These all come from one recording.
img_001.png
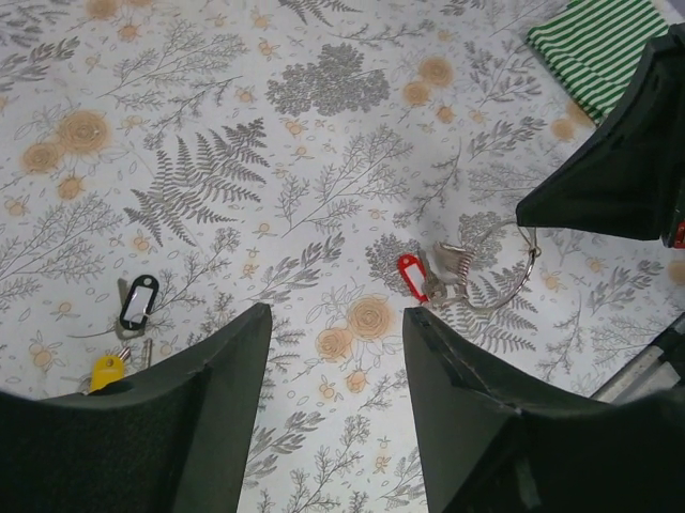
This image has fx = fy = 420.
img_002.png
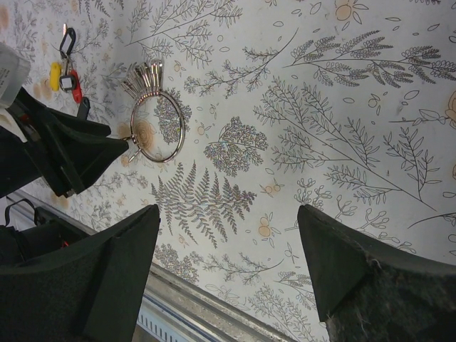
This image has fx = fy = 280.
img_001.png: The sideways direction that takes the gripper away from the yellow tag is right.
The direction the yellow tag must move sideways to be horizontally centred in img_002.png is right.
